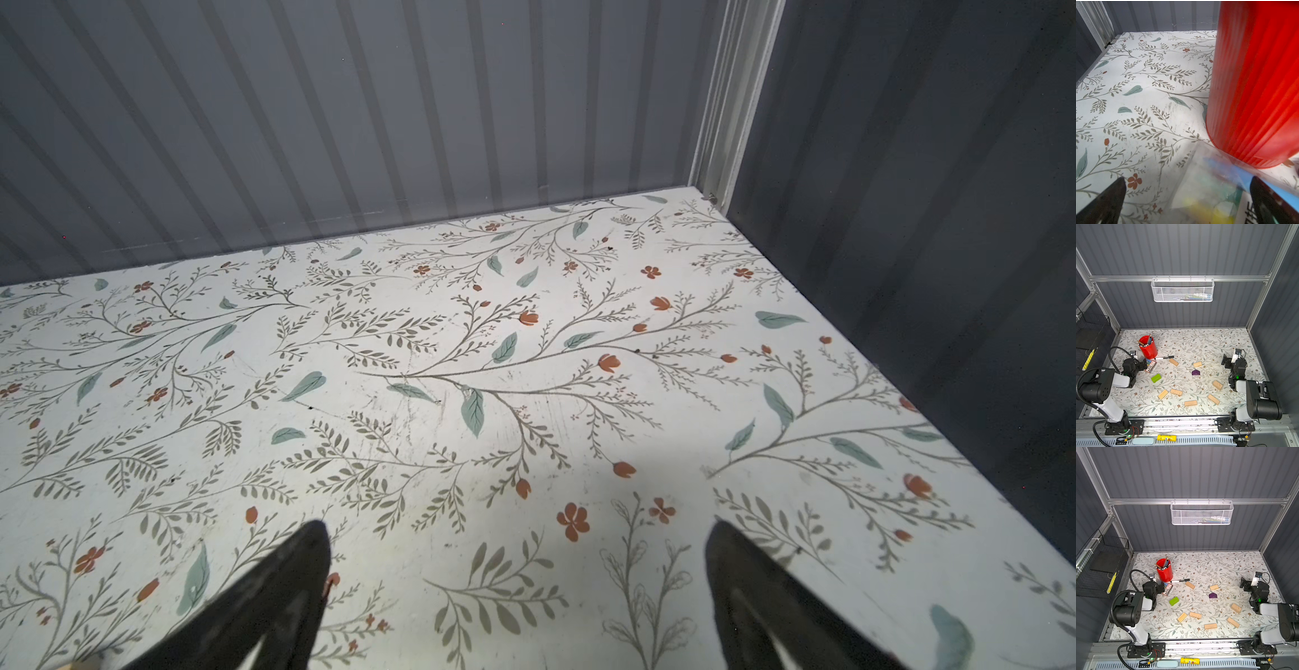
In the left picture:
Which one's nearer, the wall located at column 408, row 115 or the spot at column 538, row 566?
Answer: The spot at column 538, row 566
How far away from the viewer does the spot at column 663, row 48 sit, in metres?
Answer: 0.380 metres
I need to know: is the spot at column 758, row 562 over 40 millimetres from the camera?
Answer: Yes
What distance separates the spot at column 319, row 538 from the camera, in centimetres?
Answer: 8.6 centimetres
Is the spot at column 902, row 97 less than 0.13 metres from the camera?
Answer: No
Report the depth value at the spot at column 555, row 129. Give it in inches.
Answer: 16.4 inches
